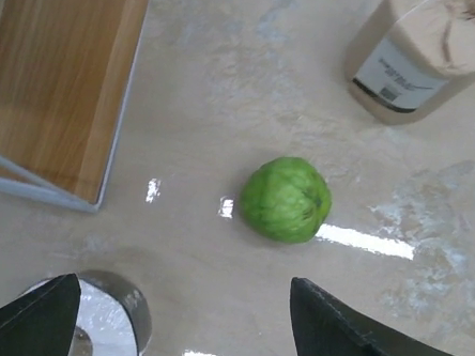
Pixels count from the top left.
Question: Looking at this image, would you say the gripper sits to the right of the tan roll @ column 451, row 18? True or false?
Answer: false

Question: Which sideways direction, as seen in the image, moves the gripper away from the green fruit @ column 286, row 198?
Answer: left

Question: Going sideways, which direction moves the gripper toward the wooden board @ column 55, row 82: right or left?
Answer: left

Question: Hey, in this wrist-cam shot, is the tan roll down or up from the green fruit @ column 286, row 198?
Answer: up

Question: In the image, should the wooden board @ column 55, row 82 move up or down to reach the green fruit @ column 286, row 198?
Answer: down

